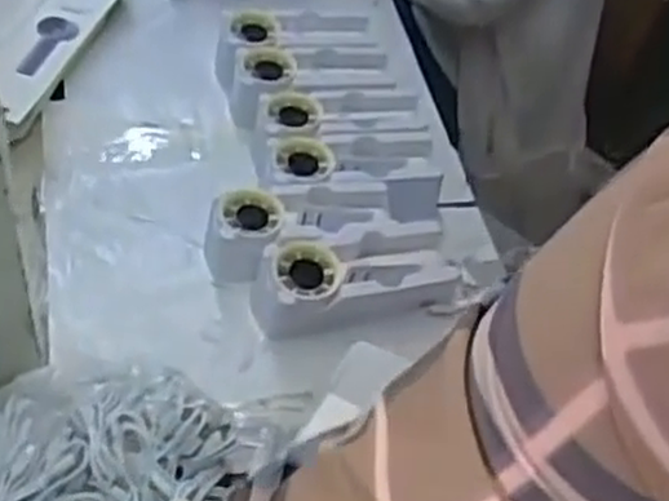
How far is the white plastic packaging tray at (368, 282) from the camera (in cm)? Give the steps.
Opposite edges: (251, 312), (461, 269)
Actual size ~ 18.0 cm
Apparent size = sqrt((461 - 251)**2 + (312 - 269)**2) = 214 px
Focal length ~ 960 px
Distance from the camera = focal length * actual size / apparent size = 960 * 18.0 / 214 = 80.7 cm
